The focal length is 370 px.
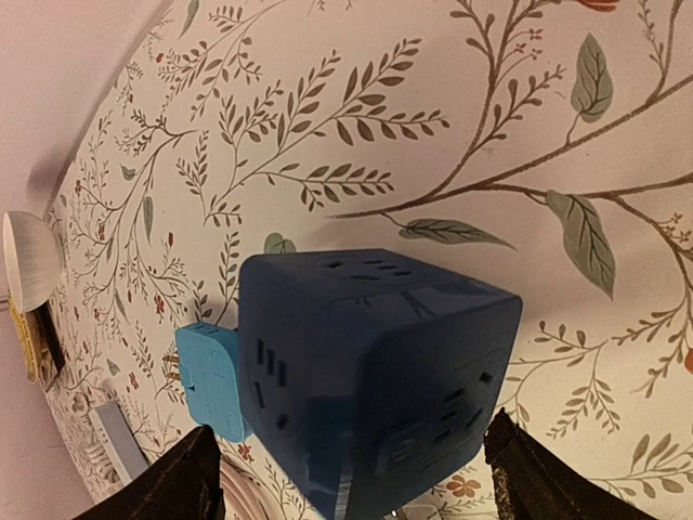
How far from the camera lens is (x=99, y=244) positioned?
275mm

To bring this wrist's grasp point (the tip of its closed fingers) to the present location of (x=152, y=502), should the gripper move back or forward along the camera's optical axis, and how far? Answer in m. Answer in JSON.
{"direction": "back", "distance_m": 0.037}

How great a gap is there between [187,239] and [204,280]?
0.086ft

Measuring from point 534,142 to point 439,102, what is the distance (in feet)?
0.121

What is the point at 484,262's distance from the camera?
0.122m

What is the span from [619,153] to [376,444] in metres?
0.113

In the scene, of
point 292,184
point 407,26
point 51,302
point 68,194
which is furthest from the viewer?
point 51,302

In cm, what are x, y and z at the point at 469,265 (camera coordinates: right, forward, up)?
(4.2, 12.5, -0.3)

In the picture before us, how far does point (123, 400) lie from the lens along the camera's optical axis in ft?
0.985

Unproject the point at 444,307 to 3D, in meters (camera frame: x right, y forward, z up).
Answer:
(0.024, 0.091, -0.012)

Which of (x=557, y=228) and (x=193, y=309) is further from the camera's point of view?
(x=193, y=309)

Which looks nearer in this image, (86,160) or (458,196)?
(458,196)

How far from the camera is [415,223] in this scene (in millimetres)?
133

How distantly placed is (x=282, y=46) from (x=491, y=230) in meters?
0.125

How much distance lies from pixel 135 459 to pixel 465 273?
14.68 inches

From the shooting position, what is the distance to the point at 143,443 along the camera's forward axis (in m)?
0.297

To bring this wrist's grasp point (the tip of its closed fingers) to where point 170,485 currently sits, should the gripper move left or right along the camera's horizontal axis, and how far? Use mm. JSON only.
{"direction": "left", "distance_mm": 40}

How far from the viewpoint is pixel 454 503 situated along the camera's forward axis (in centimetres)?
13.9

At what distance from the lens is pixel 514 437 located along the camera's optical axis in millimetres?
78

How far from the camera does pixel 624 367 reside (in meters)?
0.100

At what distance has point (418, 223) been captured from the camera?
0.435 feet

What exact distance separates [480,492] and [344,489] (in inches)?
3.56

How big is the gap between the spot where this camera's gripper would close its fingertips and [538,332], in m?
0.073

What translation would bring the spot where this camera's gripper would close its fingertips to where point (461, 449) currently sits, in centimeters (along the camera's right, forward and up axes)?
(3.6, 1.5, -1.1)

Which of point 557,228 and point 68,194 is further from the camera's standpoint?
point 68,194

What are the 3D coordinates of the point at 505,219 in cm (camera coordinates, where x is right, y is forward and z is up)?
(5.3, 11.7, 1.3)

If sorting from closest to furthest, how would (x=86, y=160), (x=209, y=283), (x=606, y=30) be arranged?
(x=606, y=30), (x=209, y=283), (x=86, y=160)
